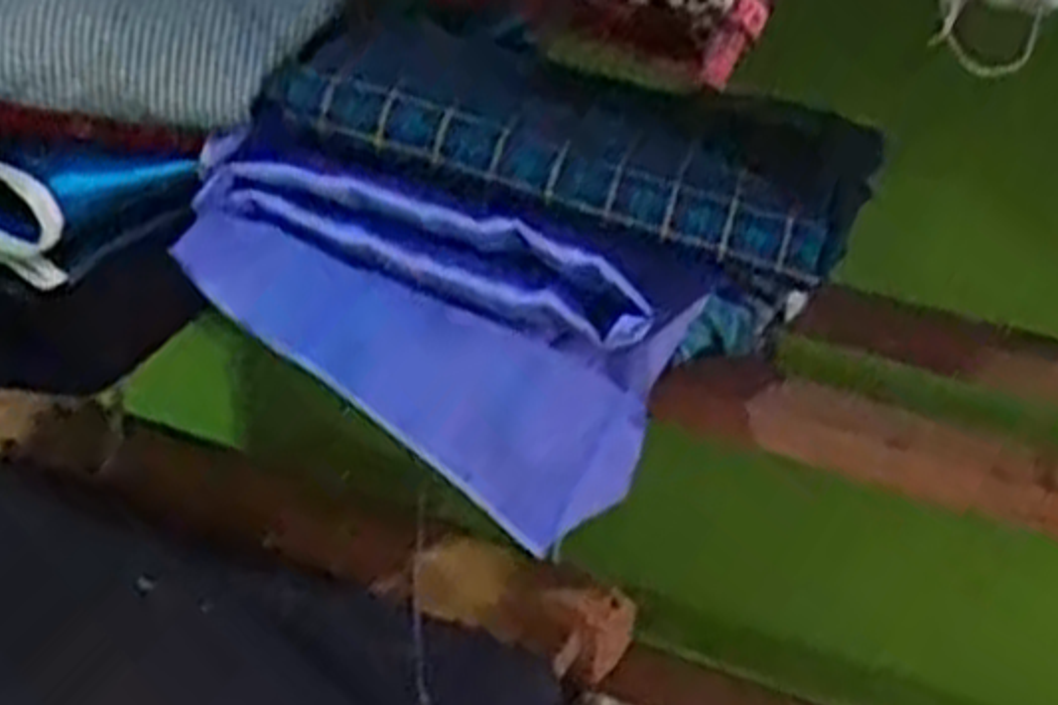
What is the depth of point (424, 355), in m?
0.547
